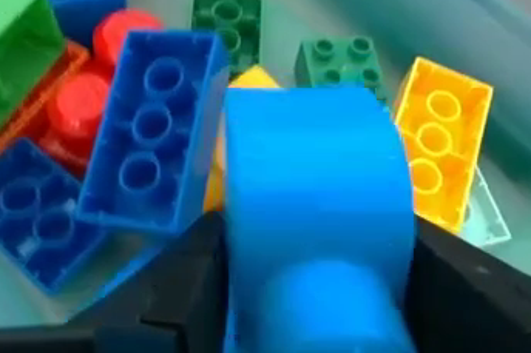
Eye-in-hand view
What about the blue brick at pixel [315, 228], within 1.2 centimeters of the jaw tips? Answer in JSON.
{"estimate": false}
